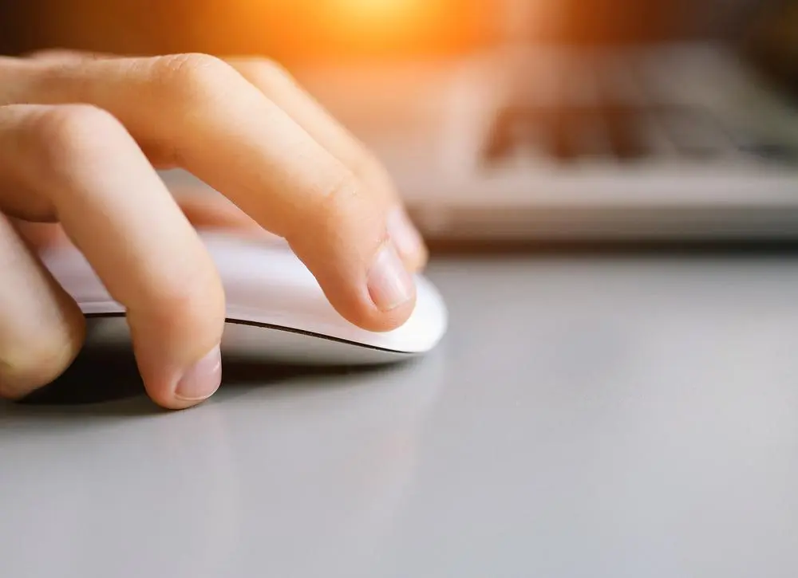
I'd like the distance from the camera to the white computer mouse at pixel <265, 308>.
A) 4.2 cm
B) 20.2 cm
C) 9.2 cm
B
